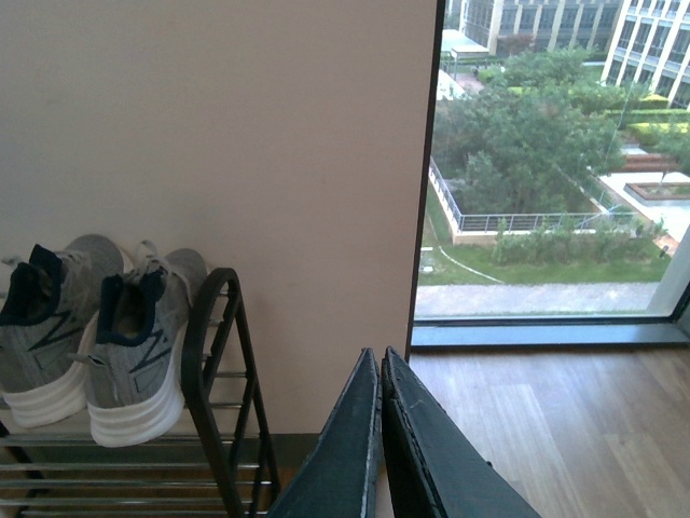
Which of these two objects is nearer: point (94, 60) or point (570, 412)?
point (94, 60)

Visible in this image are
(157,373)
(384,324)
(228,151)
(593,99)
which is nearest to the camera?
(157,373)

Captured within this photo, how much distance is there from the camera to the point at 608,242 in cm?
106.9

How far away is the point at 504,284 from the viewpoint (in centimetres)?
114.5

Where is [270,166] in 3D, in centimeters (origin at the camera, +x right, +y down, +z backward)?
(-8.9, -11.6, -50.9)

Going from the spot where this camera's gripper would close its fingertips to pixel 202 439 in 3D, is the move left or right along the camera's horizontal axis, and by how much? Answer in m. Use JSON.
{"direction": "left", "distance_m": 0.144}

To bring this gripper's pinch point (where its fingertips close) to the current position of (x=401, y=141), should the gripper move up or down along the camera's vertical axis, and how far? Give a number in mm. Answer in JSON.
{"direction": "up", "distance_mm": 164}

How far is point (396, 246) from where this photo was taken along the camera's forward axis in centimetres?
57.1

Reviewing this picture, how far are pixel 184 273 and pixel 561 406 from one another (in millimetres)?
928

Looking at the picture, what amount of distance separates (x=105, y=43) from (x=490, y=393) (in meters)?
1.012

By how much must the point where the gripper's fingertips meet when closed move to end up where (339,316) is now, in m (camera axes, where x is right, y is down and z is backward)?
(-0.017, 0.055, -0.532)

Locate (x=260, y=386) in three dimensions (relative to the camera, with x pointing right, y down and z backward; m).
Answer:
(-0.139, 0.201, -0.701)

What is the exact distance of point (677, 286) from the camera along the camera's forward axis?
1.129 meters

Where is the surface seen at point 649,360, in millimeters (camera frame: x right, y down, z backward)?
(812, 258, -1134)

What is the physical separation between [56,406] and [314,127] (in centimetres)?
38.0

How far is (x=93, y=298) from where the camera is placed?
16.97 inches

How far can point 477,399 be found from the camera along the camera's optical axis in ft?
3.374

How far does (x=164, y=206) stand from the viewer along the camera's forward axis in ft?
1.742

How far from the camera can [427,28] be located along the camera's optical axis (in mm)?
435

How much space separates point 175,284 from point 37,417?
0.169 meters

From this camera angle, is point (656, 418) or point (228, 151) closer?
point (228, 151)

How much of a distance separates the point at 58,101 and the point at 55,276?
210mm

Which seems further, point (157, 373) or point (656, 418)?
point (656, 418)

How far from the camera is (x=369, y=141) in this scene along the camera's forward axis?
496 mm

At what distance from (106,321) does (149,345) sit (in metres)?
0.042

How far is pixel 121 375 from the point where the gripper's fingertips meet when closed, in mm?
333

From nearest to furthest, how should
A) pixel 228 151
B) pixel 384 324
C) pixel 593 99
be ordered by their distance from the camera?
pixel 228 151, pixel 384 324, pixel 593 99
